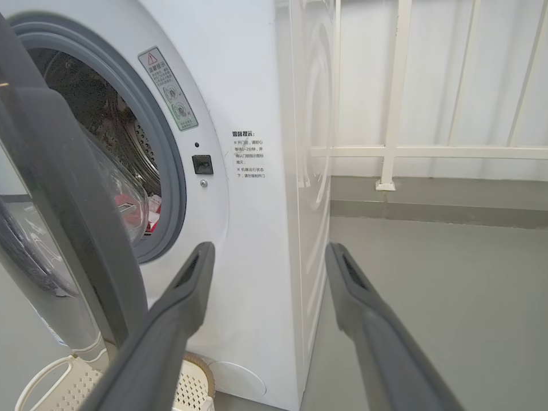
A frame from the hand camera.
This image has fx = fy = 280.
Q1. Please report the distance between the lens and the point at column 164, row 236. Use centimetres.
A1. 38.0 cm

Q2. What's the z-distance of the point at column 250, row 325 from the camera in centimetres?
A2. 38.7 cm

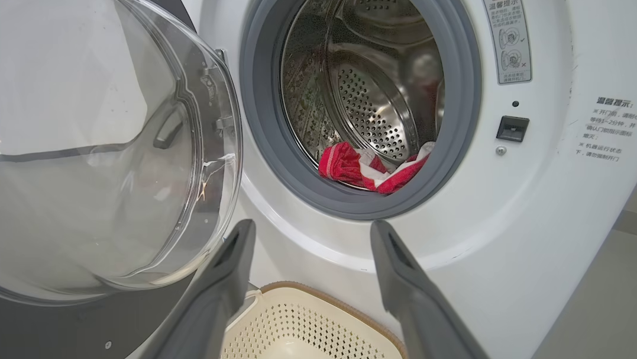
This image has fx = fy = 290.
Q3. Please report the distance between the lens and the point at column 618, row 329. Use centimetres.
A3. 59.3 cm

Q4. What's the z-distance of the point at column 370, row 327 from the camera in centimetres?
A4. 45.9 cm

